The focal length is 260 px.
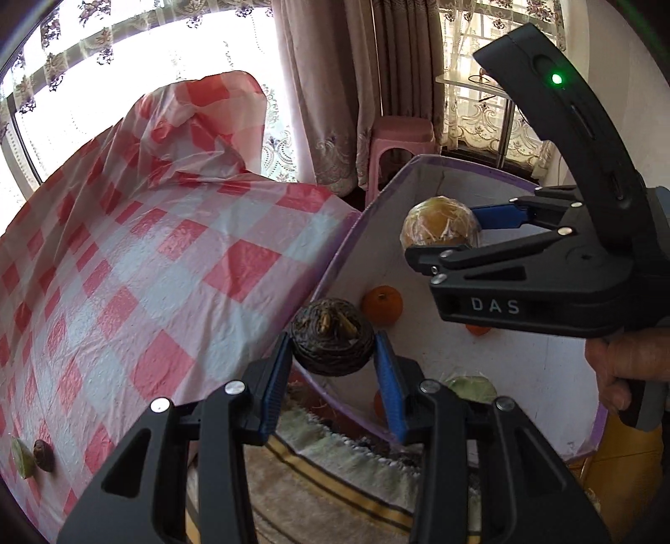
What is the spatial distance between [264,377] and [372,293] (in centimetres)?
20.3

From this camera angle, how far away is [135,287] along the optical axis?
217 millimetres

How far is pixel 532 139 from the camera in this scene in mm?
1120

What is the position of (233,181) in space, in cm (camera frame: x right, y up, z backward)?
(-13.2, 12.3, -30.4)

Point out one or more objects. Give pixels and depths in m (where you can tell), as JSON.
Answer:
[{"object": "dark brown wrinkled fruit", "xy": [333, 340], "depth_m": 0.108}, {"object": "red-checked tablecloth", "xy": [146, 260], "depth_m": 0.242}, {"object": "green fruit", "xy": [23, 458]}, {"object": "striped rug", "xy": [335, 481], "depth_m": 0.110}, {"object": "small brown fruit", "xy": [43, 454]}]

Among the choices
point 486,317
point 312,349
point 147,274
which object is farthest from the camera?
point 147,274

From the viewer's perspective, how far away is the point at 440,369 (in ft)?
0.791

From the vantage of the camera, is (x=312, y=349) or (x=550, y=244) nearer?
(x=550, y=244)

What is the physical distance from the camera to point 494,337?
252mm

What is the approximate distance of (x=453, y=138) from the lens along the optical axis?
1.367 metres

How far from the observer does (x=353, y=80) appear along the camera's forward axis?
80.1 cm

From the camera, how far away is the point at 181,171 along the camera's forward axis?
0.316 m

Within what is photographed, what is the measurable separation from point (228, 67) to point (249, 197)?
0.742 metres

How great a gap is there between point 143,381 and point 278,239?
6.84 inches

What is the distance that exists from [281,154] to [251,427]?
1.143 meters

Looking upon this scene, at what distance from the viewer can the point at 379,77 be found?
3.523 ft

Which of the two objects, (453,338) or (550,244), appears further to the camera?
(453,338)

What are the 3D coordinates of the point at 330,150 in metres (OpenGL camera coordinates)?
(-0.016, 0.540, -1.025)
